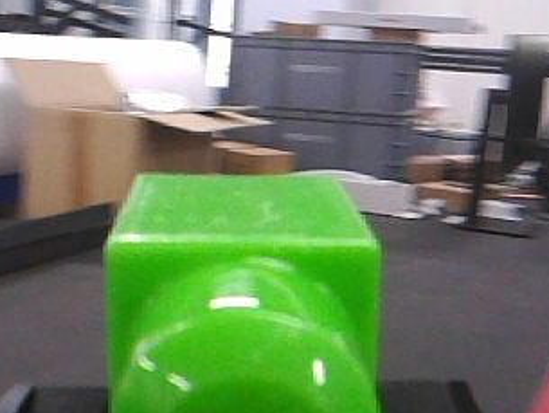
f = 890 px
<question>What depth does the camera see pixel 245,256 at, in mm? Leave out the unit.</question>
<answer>106</answer>
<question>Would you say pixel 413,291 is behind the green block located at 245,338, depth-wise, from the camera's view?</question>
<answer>Yes.</answer>
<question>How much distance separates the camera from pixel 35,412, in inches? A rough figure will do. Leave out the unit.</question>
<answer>4</answer>
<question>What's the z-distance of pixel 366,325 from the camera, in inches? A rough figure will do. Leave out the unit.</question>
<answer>4</answer>
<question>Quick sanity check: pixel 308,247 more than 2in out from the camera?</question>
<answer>Yes.</answer>
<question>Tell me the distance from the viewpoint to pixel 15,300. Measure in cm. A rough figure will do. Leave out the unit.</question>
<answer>131</answer>
